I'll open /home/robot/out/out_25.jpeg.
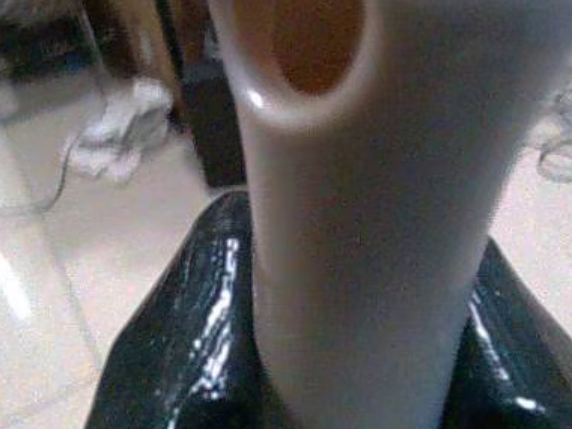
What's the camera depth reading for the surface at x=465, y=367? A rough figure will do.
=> about 61 mm
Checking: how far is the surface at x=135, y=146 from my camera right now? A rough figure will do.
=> about 1452 mm
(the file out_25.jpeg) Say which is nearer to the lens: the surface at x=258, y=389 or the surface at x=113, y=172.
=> the surface at x=258, y=389
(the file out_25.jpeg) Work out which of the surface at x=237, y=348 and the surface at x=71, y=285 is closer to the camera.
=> the surface at x=237, y=348
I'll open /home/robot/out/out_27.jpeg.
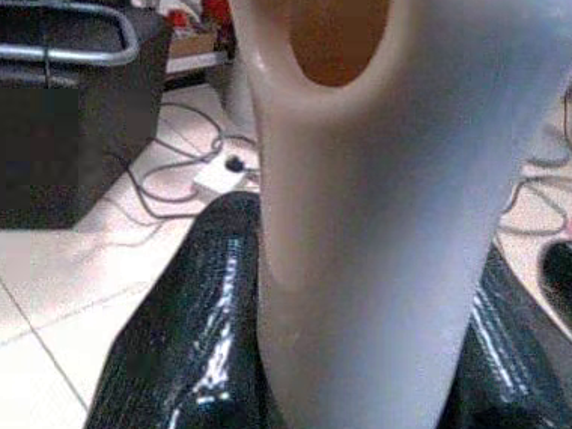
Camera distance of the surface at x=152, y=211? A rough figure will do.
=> about 1113 mm
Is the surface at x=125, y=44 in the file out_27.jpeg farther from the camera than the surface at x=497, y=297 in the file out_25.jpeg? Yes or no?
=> yes
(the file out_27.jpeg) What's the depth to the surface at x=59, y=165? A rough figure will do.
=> about 934 mm
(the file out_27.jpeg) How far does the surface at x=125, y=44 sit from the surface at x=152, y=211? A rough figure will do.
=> about 310 mm
